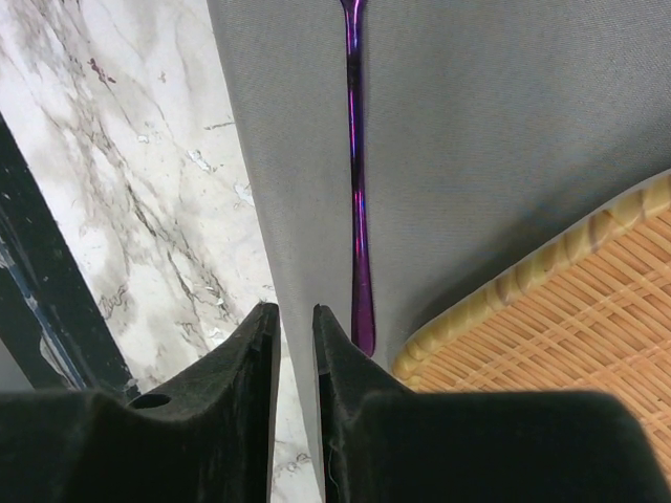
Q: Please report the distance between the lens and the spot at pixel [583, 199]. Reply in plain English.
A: From the lens, the spot at pixel [583, 199] is about 15.8 cm away.
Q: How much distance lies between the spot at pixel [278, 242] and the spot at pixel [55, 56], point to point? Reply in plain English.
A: The spot at pixel [278, 242] and the spot at pixel [55, 56] sit about 13.5 cm from each other.
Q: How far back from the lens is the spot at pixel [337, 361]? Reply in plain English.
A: Along the camera's viewing axis, the spot at pixel [337, 361] is 9.4 cm out.
